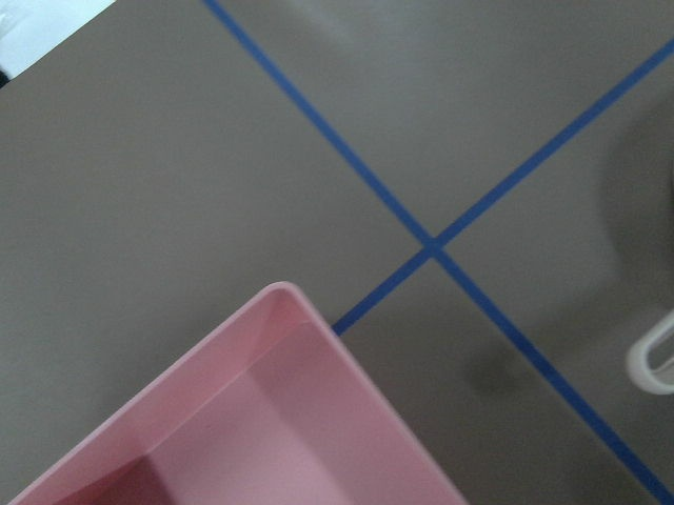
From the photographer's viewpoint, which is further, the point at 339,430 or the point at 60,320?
the point at 60,320

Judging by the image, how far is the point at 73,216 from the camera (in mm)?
424

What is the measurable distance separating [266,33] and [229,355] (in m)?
0.30

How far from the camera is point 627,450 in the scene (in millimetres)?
338

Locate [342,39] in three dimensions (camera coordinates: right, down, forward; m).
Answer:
(0.005, -0.195, 0.442)

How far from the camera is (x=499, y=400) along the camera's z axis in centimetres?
35.5

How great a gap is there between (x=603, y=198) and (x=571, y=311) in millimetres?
94

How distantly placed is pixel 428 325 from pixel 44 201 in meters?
0.35

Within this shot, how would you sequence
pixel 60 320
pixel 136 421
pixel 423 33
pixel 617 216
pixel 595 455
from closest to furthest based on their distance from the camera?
pixel 136 421 → pixel 595 455 → pixel 617 216 → pixel 60 320 → pixel 423 33

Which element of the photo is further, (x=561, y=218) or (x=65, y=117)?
(x=65, y=117)

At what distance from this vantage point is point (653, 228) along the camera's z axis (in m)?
0.37

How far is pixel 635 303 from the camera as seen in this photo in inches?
14.17

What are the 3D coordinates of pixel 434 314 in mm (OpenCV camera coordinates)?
(74, 45, 375)

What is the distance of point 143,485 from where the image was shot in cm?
35.9

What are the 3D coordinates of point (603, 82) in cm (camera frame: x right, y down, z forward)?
(22.0, -14.3, 40.4)

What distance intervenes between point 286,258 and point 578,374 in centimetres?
23.5

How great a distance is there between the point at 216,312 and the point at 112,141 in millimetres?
188

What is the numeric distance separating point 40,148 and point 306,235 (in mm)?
262

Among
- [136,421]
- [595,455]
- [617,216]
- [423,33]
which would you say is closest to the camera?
[136,421]

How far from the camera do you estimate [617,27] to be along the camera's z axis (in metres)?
0.41

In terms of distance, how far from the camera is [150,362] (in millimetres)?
386

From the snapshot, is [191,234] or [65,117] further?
[65,117]

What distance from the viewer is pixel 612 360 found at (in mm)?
352
